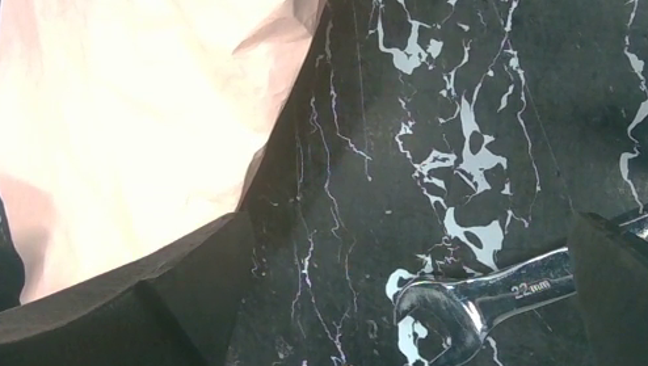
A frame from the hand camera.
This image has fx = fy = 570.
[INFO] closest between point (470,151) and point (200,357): point (200,357)
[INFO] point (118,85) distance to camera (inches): 11.1
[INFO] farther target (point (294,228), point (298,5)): point (294,228)
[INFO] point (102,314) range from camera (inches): 3.6
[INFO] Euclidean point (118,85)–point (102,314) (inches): 8.3
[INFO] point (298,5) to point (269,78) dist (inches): 1.3
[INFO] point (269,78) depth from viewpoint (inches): 8.8
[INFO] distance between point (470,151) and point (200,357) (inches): 5.6
